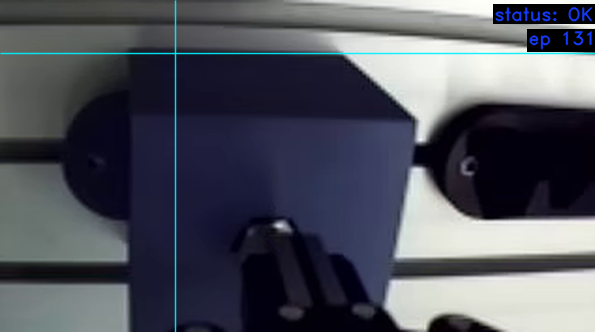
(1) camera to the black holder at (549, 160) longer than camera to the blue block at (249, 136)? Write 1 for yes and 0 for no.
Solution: 1
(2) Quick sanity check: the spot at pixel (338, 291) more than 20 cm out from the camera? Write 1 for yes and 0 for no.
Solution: 0
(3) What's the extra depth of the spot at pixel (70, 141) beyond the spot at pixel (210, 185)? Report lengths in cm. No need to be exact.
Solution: 5 cm
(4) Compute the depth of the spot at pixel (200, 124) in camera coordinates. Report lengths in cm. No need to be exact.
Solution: 18 cm
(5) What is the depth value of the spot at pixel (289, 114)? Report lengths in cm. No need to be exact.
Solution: 18 cm
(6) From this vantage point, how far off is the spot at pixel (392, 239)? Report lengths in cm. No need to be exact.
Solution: 20 cm
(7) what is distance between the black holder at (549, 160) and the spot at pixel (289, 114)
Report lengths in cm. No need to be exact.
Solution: 12 cm
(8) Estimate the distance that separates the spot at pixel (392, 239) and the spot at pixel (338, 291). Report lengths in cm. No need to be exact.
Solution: 5 cm
